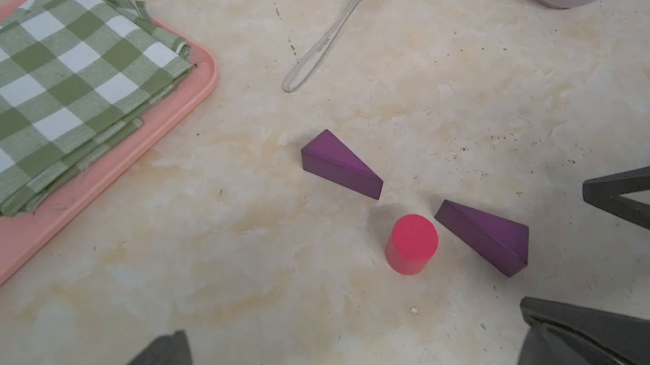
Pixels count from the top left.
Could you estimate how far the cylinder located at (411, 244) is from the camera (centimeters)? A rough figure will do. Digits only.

23

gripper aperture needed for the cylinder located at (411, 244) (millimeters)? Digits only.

28

